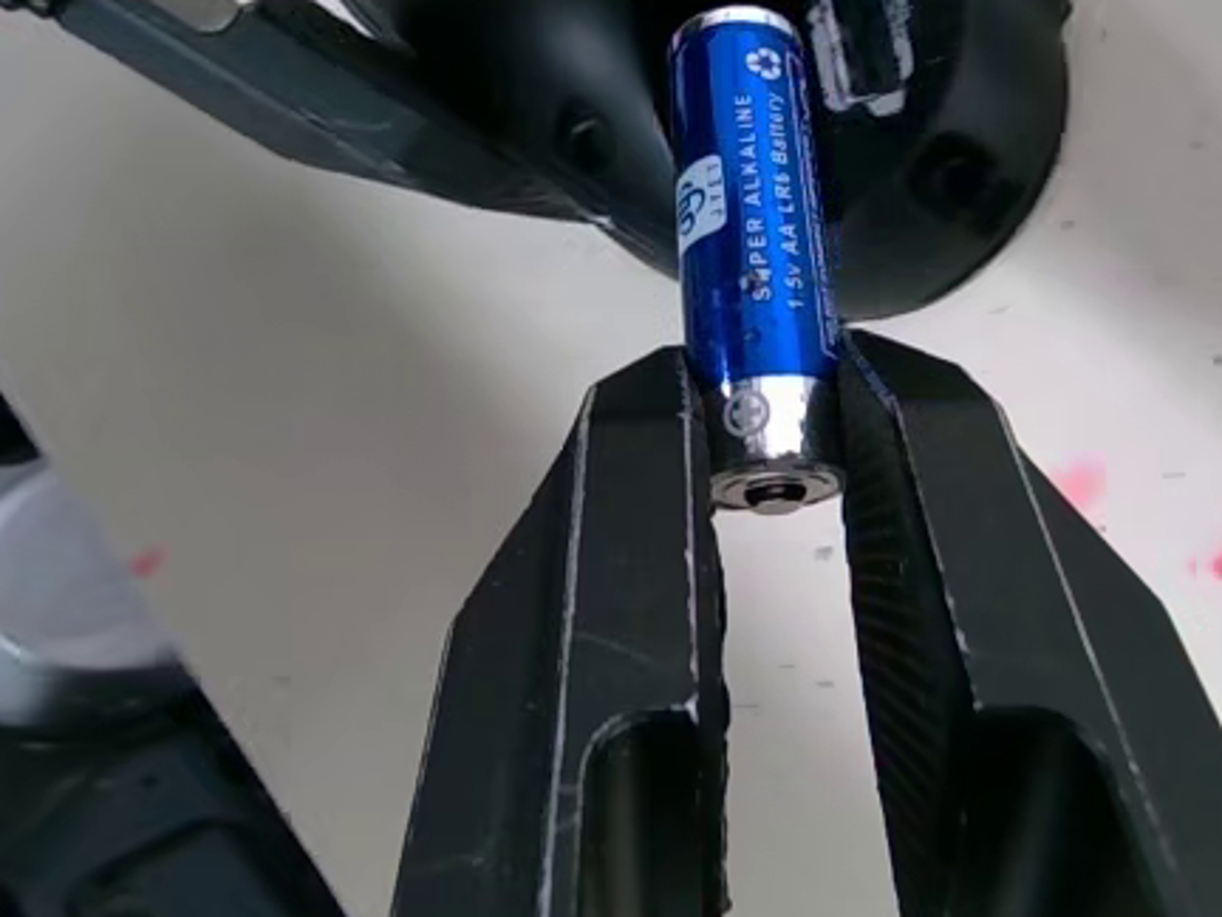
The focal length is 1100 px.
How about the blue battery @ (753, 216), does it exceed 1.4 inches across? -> No.
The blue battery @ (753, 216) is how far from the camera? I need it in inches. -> 4.0 inches.
